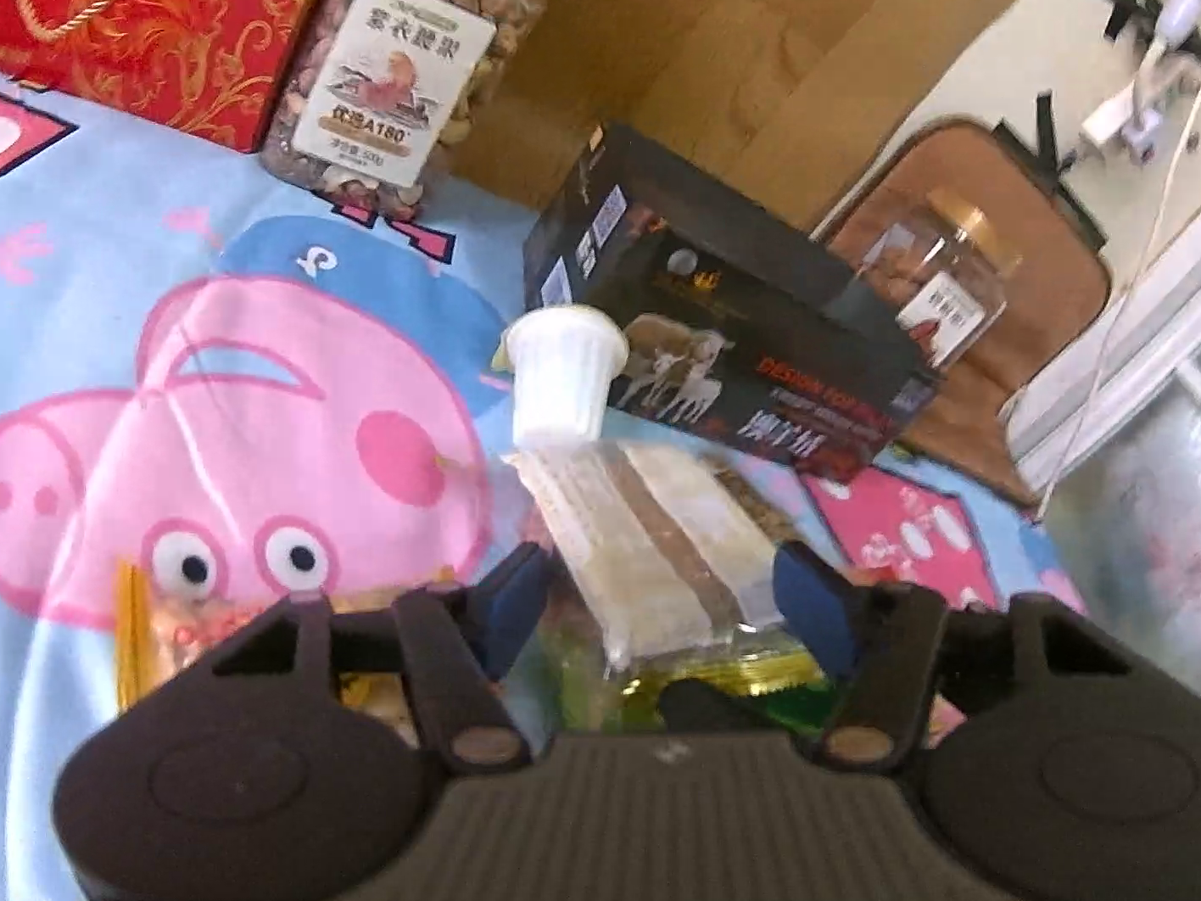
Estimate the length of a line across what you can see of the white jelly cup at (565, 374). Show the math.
Actual size ≈ 4.1 cm
Edge pixels: (513, 382), (623, 366)
Apparent size = √((623 - 513)² + (382 - 366)²) = 111 px
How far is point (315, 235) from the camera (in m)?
0.221
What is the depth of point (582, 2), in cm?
33.0
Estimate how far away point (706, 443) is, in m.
0.293
